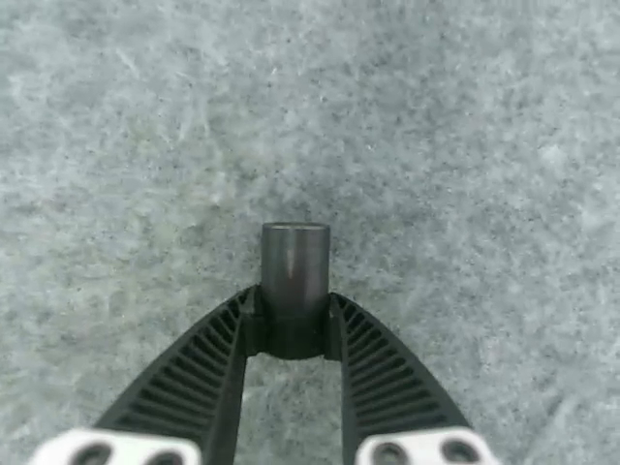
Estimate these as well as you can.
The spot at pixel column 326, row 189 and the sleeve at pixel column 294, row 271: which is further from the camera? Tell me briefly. It would be the spot at pixel column 326, row 189.
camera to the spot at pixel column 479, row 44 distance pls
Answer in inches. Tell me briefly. Roughly 6.0 inches from the viewpoint.
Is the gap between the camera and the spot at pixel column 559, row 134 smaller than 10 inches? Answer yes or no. yes
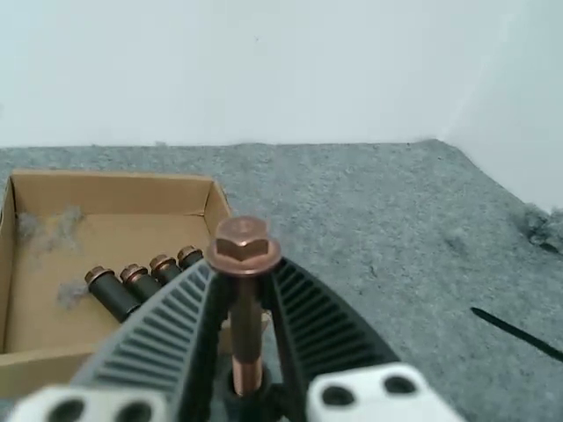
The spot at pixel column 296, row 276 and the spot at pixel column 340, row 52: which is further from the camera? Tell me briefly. It would be the spot at pixel column 340, row 52.
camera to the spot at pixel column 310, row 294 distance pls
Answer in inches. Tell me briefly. Roughly 4.1 inches from the viewpoint.
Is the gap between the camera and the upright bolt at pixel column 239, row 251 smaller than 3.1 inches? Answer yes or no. no
